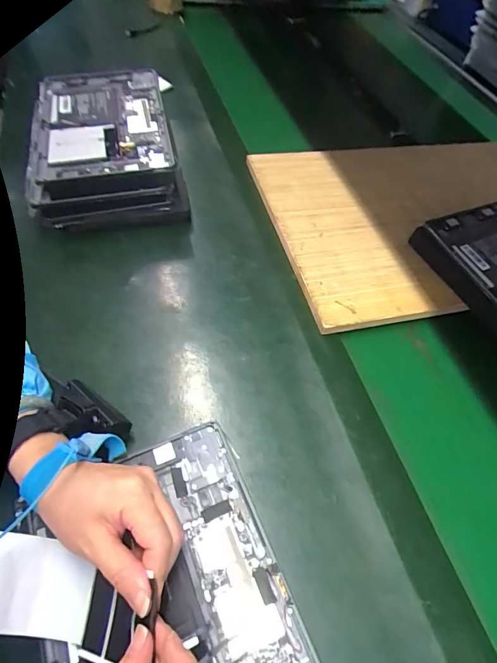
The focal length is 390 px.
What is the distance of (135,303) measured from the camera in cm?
46.7

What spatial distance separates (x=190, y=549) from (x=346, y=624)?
13.5 cm

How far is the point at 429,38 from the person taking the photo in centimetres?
104.8

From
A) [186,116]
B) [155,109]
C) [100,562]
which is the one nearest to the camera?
[100,562]

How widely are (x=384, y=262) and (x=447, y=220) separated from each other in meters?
0.11

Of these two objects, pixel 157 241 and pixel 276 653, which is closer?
pixel 276 653

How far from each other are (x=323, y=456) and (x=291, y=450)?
3.1 centimetres

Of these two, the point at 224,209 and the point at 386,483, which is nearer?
the point at 386,483

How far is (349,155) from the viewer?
0.65 metres

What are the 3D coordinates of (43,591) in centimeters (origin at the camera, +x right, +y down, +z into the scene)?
(-14.5, 18.4, 27.2)

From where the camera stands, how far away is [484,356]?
1.654 feet

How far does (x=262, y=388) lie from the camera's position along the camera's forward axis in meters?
0.41

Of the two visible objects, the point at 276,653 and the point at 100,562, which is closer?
the point at 100,562

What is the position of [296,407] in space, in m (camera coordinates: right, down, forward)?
(0.049, 0.078, 0.397)

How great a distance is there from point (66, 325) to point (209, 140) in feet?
1.43

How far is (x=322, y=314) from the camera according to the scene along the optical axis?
1.462ft

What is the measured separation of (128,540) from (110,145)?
475mm

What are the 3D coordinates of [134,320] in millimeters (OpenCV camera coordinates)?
(-134, -13, 454)

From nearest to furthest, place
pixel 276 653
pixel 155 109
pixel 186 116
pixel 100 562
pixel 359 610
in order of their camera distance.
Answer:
1. pixel 100 562
2. pixel 276 653
3. pixel 359 610
4. pixel 155 109
5. pixel 186 116

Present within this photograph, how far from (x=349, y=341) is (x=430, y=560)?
0.22 metres

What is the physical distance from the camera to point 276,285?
0.49 m

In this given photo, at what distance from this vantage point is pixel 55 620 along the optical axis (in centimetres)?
26.7

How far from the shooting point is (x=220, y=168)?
637mm
